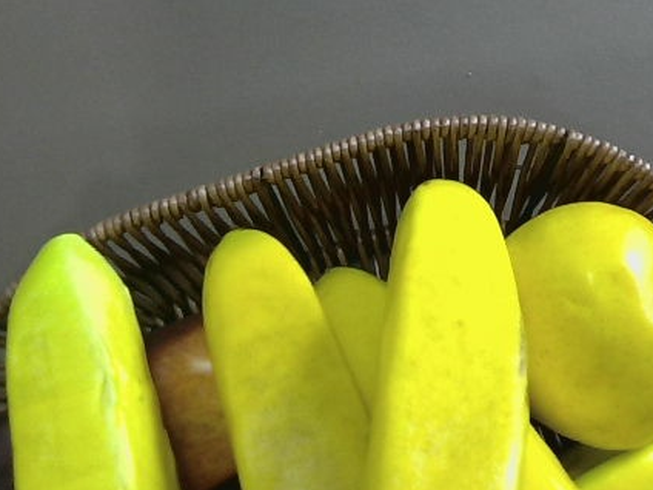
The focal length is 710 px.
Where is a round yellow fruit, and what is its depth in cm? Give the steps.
Location: (615, 321)
Endpoints: (596, 203), (631, 447)
Size in the image = √((631 − 596)² + (447 − 203)²) = 246 px
Real size ≈ 7.5 cm
Depth = focal length × real size / size in the image = 710 × 7.5 / 246 = 21.6 cm
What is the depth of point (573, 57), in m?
0.294
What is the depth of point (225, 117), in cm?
29.5
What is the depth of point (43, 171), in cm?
29.5
